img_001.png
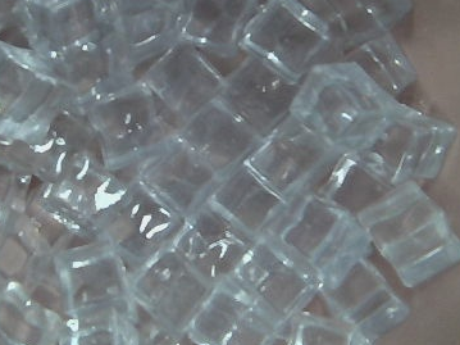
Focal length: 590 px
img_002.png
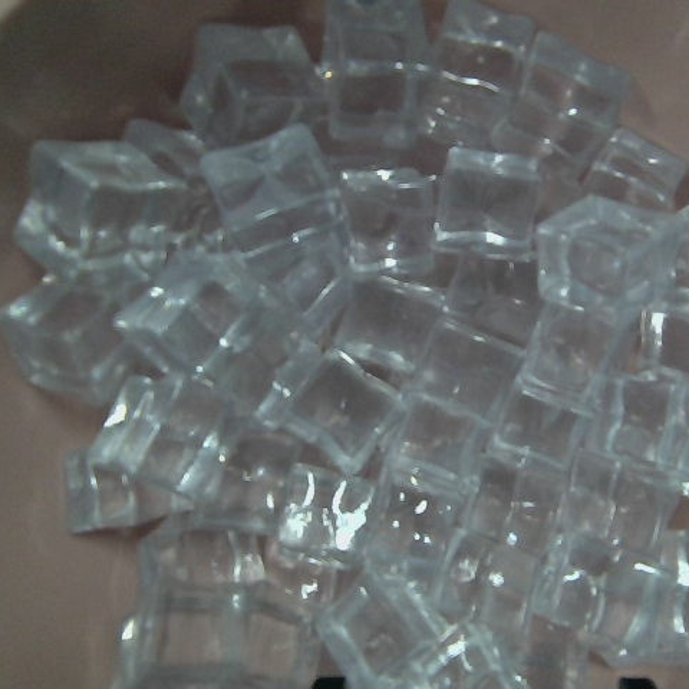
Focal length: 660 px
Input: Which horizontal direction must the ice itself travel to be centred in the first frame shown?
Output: Left.
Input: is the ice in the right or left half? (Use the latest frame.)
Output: Right.
